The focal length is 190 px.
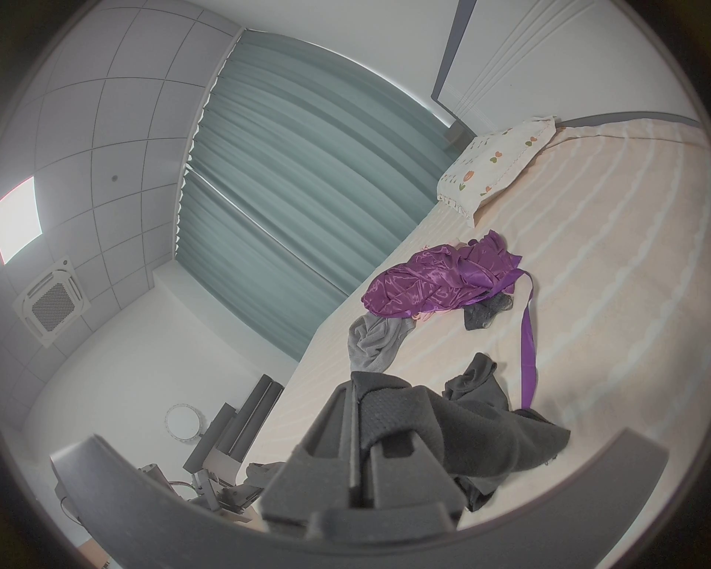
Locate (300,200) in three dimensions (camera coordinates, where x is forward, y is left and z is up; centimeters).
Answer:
(159.9, 48.7, 74.8)

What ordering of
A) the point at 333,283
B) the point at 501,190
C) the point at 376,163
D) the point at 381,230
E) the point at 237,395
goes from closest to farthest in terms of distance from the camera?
the point at 501,190 → the point at 376,163 → the point at 381,230 → the point at 333,283 → the point at 237,395

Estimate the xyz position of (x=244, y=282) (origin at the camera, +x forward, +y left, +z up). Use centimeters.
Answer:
(227.4, 142.0, 3.5)

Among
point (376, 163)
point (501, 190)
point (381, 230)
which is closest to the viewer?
point (501, 190)

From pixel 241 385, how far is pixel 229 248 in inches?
76.23

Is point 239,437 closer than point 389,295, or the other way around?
point 389,295

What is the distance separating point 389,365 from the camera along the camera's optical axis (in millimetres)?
441

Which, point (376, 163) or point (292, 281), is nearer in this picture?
point (376, 163)

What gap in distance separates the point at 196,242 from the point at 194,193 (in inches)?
27.59

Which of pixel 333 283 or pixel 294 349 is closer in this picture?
pixel 333 283

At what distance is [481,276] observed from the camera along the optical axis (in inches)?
12.48

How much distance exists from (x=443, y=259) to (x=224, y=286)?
289.0 centimetres

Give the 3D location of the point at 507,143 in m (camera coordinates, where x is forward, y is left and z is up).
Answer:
(0.406, -0.472, 0.437)

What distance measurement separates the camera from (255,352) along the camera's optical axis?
8.387 ft

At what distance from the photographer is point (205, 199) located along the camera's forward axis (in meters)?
1.795

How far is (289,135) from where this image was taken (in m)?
1.318

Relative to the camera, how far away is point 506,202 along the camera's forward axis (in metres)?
0.417

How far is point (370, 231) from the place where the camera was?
5.260ft

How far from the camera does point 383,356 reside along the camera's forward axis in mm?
450

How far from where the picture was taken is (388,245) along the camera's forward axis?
1.625 meters

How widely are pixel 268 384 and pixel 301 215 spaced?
2.329m

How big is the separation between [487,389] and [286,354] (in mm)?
3071

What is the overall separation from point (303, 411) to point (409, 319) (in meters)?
0.580
